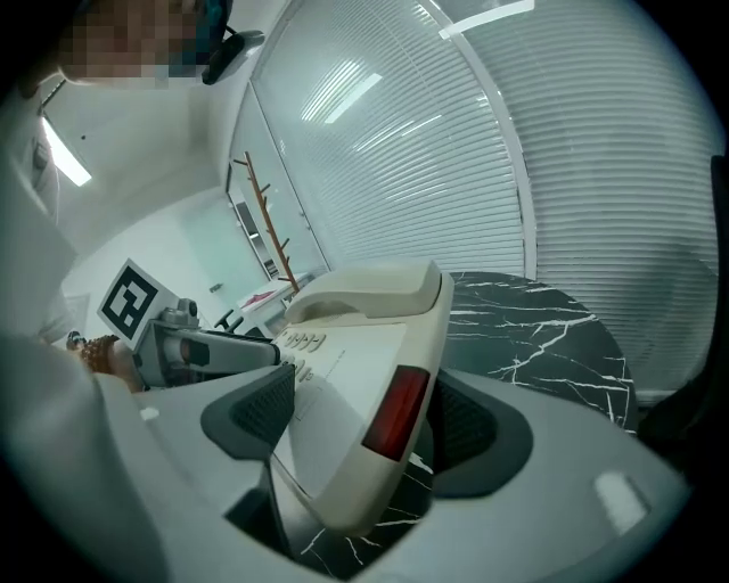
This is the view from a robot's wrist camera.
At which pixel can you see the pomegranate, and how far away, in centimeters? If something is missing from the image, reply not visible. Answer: not visible
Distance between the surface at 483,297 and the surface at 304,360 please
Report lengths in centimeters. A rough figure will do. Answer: 48 cm
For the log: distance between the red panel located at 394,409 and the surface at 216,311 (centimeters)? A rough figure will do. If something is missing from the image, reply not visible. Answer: 368 cm
